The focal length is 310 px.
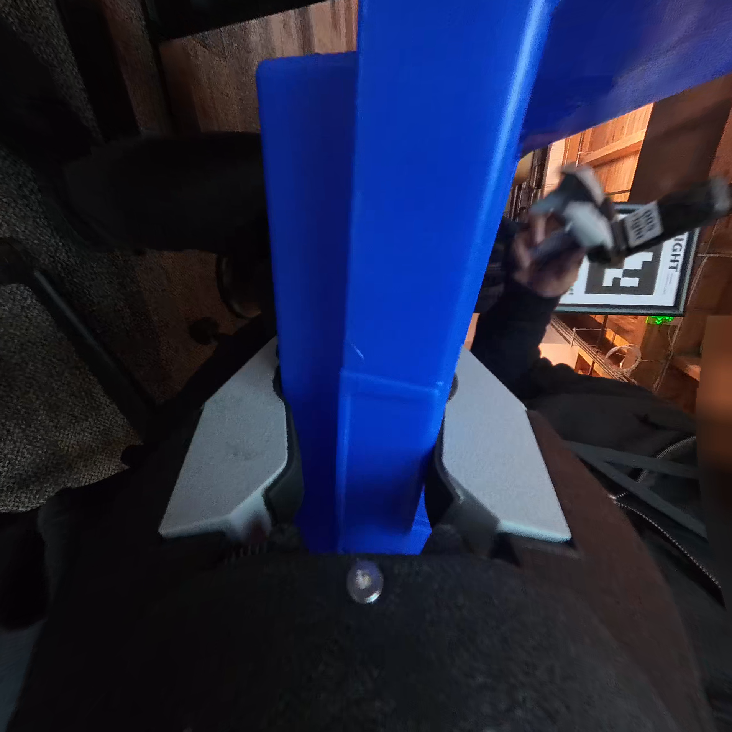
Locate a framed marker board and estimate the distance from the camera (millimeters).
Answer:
[635, 276], 705 millimeters

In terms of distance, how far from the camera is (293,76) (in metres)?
0.06

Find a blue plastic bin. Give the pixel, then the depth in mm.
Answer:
[397,236], 57 mm

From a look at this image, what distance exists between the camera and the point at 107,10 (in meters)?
0.57

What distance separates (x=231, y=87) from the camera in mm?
883

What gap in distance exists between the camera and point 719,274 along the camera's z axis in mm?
3132

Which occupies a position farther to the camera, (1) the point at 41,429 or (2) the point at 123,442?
(2) the point at 123,442

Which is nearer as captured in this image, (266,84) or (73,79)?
(266,84)

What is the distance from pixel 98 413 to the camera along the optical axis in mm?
586

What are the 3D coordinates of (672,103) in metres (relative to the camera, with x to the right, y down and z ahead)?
(2.927, -2.499, 2.921)

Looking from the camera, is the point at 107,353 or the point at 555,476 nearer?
the point at 555,476

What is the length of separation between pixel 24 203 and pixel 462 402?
2.341 feet

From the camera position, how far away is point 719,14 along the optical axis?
61mm

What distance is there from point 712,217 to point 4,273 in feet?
2.84

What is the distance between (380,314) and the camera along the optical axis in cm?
6.4

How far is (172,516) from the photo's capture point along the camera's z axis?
6.3 centimetres

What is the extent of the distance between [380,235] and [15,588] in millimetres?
239

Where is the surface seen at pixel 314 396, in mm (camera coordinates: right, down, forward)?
(-14, 8, 85)

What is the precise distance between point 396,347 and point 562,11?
64 mm
